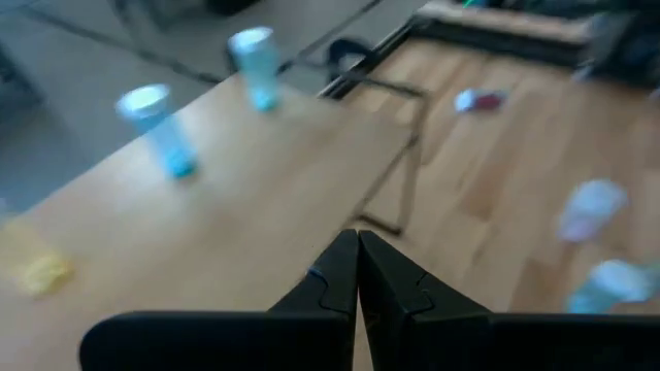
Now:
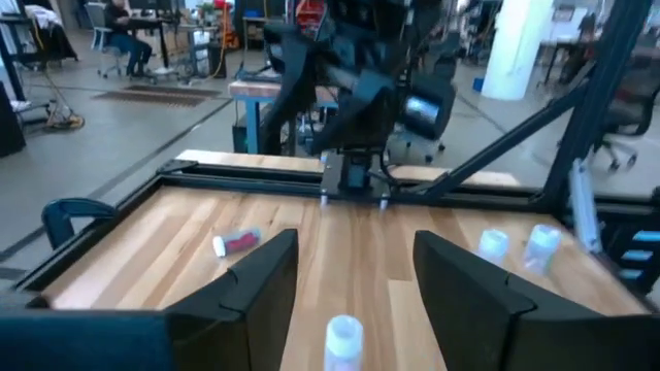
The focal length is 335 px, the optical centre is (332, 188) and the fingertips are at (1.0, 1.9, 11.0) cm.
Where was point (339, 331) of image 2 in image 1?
[593, 192]
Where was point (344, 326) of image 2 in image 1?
[599, 189]
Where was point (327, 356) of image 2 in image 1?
[564, 224]
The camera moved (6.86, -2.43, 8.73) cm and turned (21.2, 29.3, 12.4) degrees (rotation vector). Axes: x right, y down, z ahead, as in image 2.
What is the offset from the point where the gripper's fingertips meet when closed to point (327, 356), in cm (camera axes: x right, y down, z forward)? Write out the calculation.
In image 1: (564, 224)
Lens distortion: small
Corrected for the turn = (564, 224) rotated by (-21.2, -29.3, -12.4) degrees = (387, 312)
Parallax in x = 387 - 327 = 60 px
Pixels from centre = 387 - 332 = 55 px
Depth = (focal length · move right - pixels from centre · move ahead) / parallax = (335 · 6.86 - 55 · 8.73) / 60 = (2298.1 - 480.15) / 60 = 1817.95 / 60 = 30.3 cm
Right of the camera = (x - centre x) · depth / focal length = (327 - 332) · 30.3 / 335 = -0.5 cm
Down from the camera = (y - centre y) · depth / focal length = (356 - 188) · 30.3 / 335 = 15.2 cm
From the fingertips = (right, down, depth) - fingertips = (-0.5, 15.2, 30.3) - (1.0, 1.9, 11.0) = (-1.5, 13.3, 19.3) cm
Between the fingers? no
